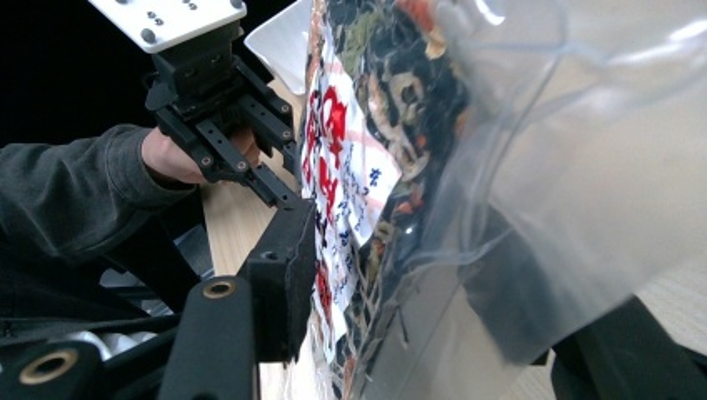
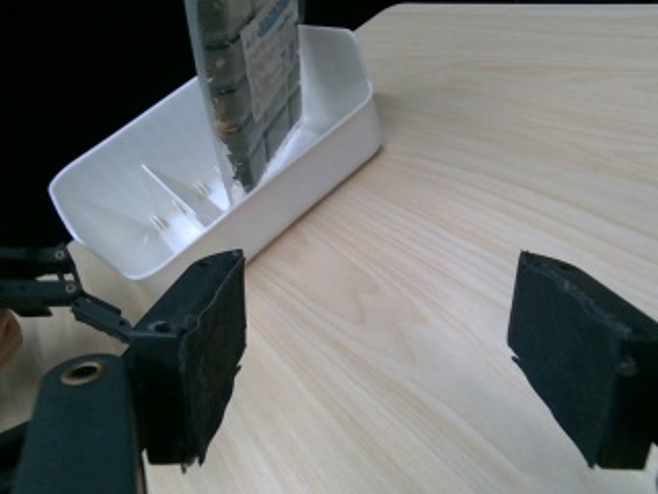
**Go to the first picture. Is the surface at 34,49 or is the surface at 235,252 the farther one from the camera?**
Of the surface at 34,49 and the surface at 235,252, the one with the larger depth is the surface at 34,49.

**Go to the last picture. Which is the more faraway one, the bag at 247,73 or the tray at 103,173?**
Between the bag at 247,73 and the tray at 103,173, the greater distance from the camera belongs to the tray.

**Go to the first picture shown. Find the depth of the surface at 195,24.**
The estimated depth of the surface at 195,24 from the camera is 208 mm.

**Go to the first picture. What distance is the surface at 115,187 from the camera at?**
The surface at 115,187 has a depth from the camera of 330 mm.

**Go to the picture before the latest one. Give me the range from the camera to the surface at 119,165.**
Relative to the camera, the surface at 119,165 sits at a depth of 322 mm.

